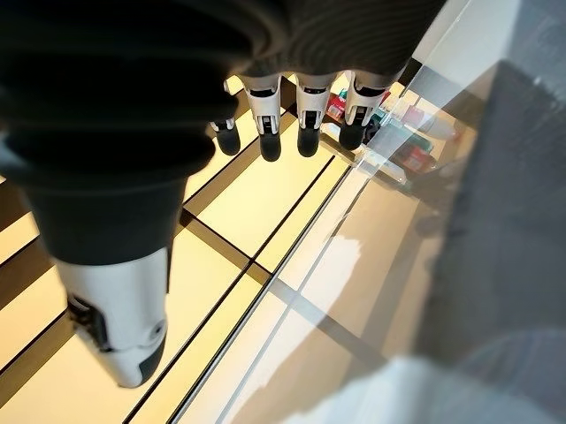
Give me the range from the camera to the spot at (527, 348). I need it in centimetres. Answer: 6.1 cm
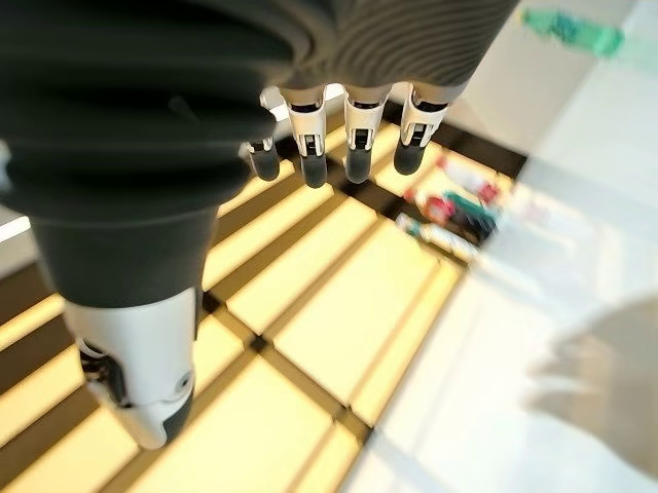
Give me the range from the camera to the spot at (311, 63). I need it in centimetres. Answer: 7.4 cm
